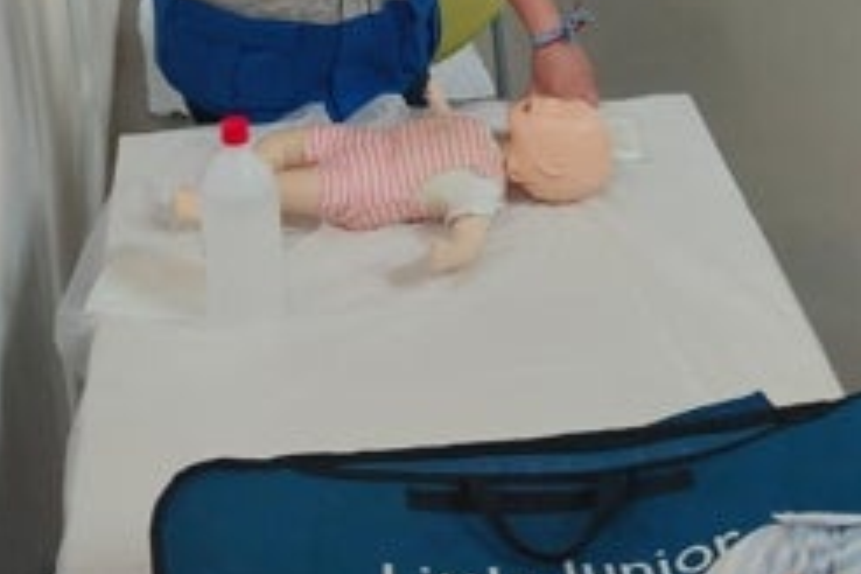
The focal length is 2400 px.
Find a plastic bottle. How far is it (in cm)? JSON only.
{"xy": [243, 232], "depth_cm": 279.0}
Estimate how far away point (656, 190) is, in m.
3.00
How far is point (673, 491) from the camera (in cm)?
245.8
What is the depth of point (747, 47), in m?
4.87
